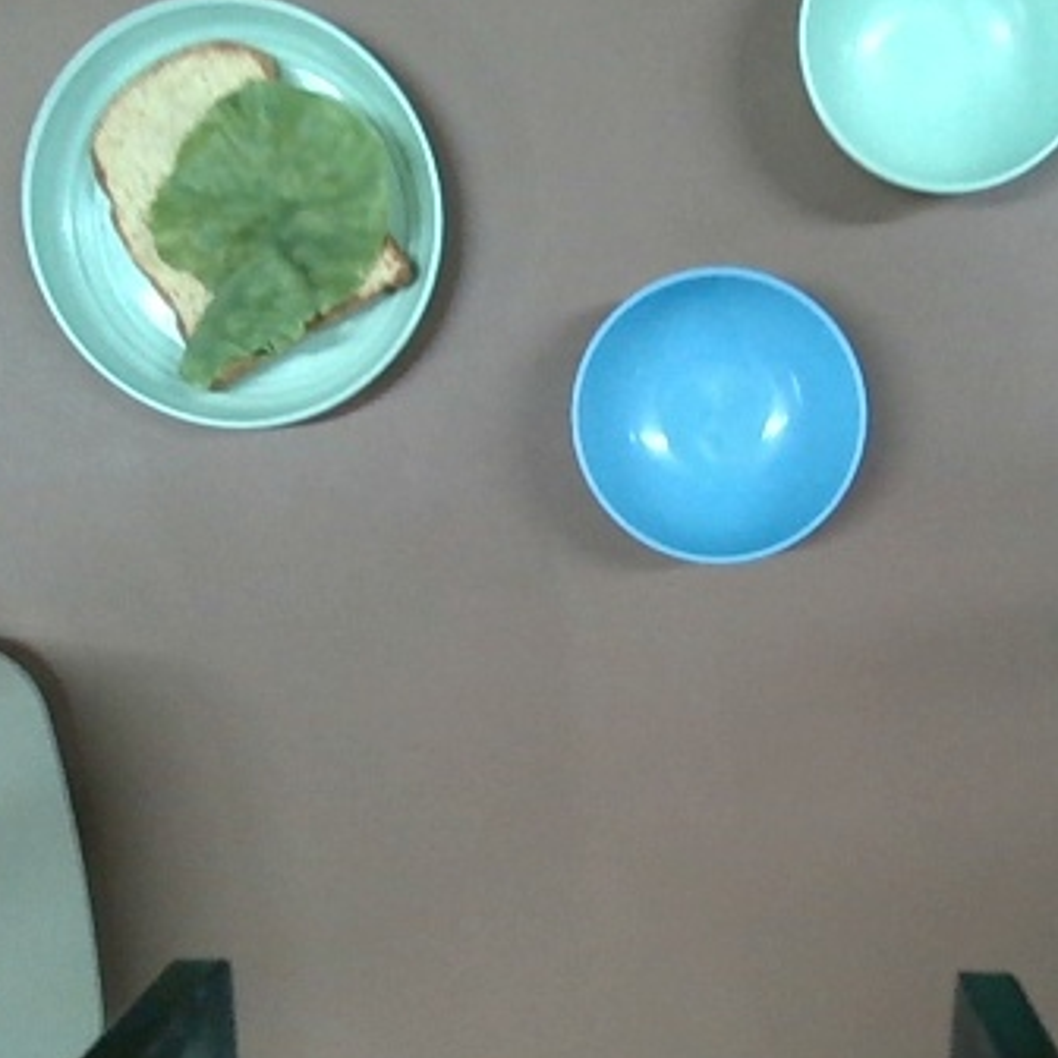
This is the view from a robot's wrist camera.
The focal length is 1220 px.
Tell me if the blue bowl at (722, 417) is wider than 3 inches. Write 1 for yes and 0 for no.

1

